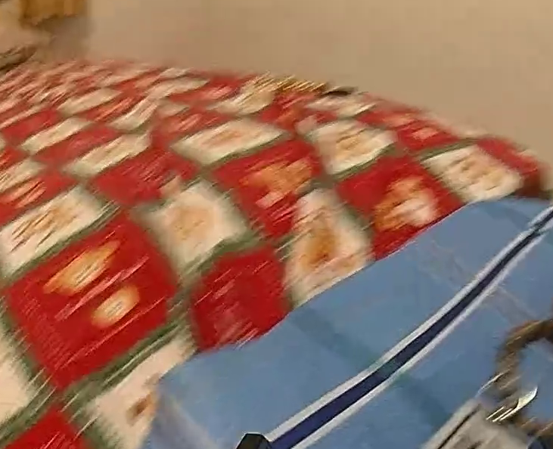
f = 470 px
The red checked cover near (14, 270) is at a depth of 0.259 m.
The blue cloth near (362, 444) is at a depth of 0.138 m.
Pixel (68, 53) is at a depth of 1.907 m.
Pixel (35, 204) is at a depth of 0.339 m.
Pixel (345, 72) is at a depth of 1.541 m.
